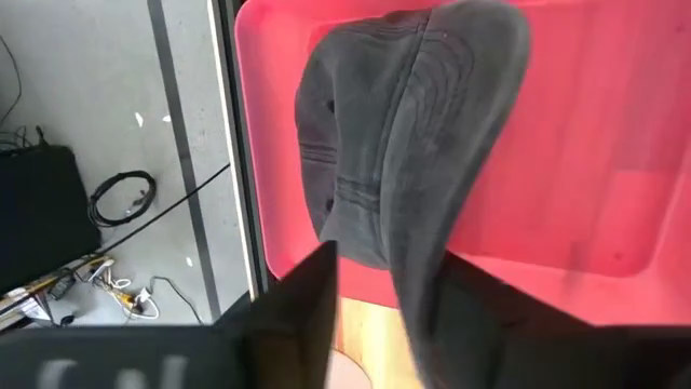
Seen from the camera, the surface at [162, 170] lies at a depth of 1.58 m.
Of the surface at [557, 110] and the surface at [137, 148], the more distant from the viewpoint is the surface at [137, 148].
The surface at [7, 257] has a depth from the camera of 1.55 m.
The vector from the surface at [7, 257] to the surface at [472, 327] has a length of 2.15 m.
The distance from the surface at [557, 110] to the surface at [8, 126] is 2.66 m.
